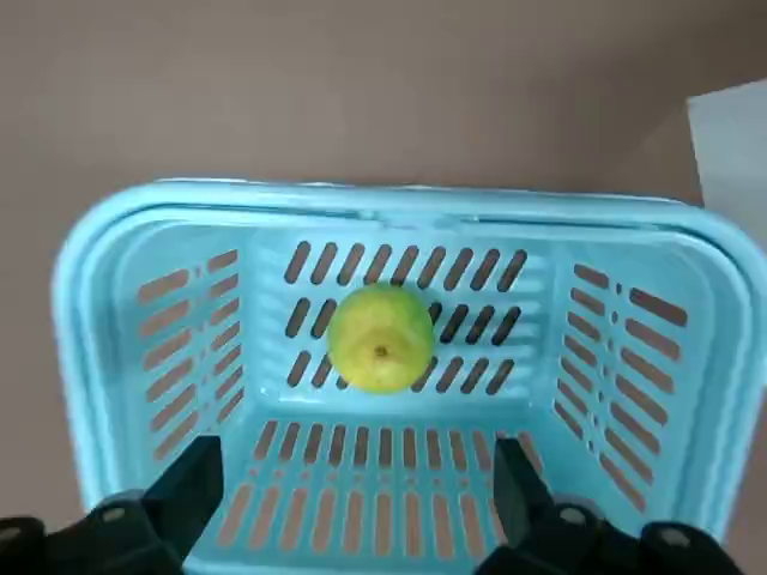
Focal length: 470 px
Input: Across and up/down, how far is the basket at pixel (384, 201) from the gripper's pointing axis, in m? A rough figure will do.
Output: You'd move 0.01 m to the right and 0.08 m up.
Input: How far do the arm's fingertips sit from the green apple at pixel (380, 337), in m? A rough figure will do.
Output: Distance is 0.17 m.
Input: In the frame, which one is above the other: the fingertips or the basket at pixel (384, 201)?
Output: In the frame, the basket at pixel (384, 201) is above the fingertips.
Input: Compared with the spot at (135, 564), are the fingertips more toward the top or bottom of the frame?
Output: The fingertips are closer to the top edge than the spot at (135, 564).
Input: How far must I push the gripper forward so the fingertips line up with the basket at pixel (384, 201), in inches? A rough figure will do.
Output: Roughly 2 in.
